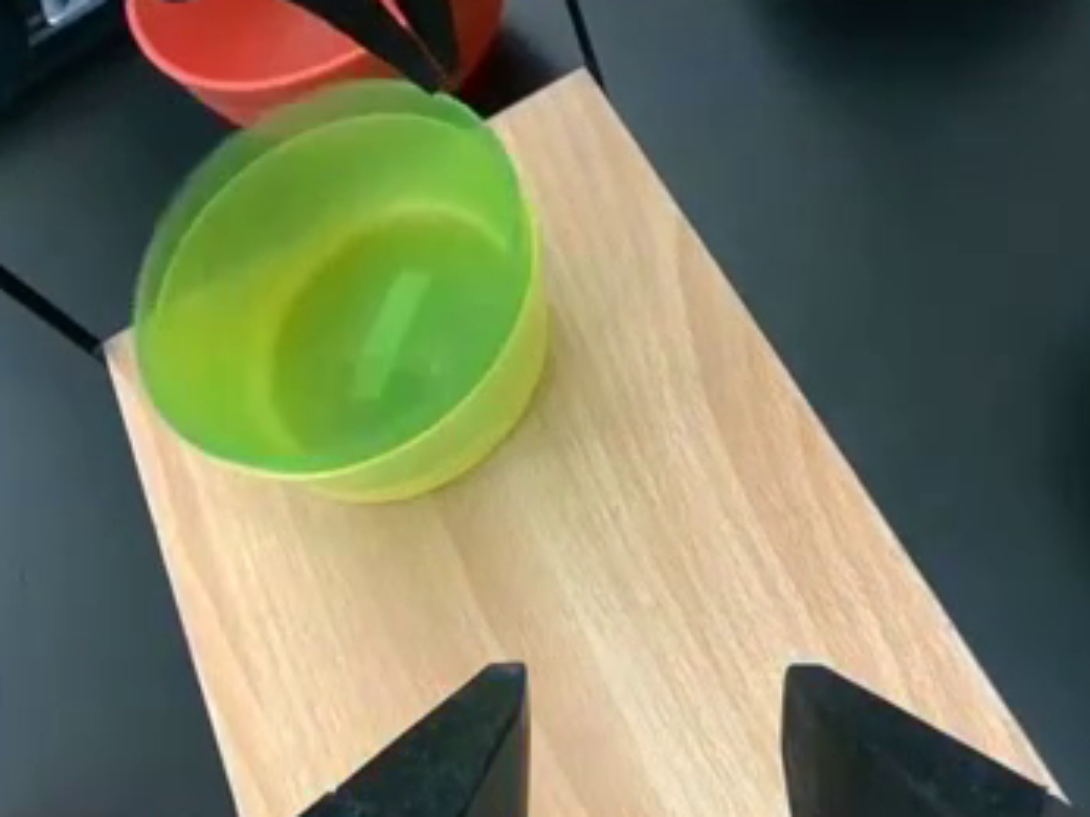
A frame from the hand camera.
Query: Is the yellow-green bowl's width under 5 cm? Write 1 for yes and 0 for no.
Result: 0
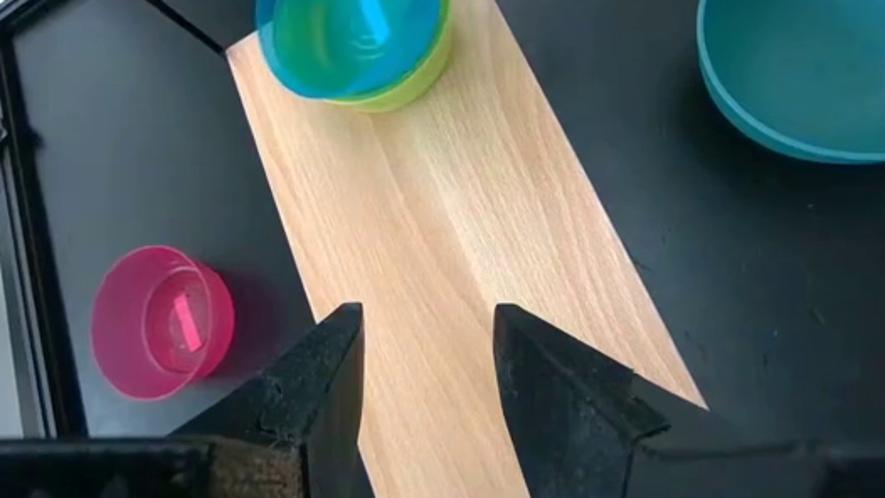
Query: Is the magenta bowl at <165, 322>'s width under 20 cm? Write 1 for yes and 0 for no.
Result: 1
